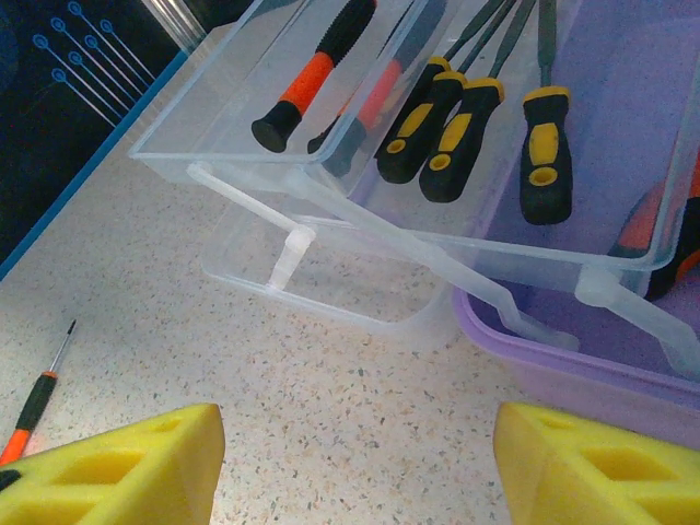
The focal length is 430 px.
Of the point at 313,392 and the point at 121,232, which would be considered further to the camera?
the point at 121,232

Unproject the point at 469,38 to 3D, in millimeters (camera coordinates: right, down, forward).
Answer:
(60, -116, 215)

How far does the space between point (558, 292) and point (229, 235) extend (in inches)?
9.97

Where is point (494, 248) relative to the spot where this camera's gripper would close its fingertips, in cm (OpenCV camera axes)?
(3.9, -4.0, 2.7)

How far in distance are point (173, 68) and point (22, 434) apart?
23.18 inches

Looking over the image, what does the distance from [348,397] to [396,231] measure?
124 millimetres

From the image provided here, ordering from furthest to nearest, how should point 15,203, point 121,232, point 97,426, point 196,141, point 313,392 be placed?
point 15,203
point 121,232
point 97,426
point 313,392
point 196,141

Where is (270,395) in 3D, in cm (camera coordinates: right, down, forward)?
(-4.7, 7.5, 24.8)

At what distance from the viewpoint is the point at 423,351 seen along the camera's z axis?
0.22 metres

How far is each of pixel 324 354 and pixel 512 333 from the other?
5.18 inches

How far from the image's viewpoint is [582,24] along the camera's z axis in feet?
0.67

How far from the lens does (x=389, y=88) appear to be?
0.14 meters

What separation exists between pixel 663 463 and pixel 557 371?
2.30 inches

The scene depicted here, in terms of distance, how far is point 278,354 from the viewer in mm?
262

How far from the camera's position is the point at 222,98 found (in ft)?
0.73

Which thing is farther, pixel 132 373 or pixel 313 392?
pixel 132 373

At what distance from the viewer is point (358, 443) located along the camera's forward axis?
0.687 feet

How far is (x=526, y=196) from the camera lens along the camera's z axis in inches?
5.32

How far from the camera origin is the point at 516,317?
13.2cm

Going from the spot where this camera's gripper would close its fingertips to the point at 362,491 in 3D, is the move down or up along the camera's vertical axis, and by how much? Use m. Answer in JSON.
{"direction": "down", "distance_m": 0.069}

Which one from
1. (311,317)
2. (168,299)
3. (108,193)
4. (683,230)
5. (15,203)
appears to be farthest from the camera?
(15,203)

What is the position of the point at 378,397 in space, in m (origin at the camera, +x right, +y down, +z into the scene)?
(0.014, 0.066, 0.218)

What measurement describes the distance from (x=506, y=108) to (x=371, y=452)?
16.6 cm

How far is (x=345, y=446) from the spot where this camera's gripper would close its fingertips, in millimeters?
130

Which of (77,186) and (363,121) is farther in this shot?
(77,186)

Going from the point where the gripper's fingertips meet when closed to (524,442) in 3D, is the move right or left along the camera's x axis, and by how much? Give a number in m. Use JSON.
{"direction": "right", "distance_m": 0.030}

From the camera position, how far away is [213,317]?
30.7 cm
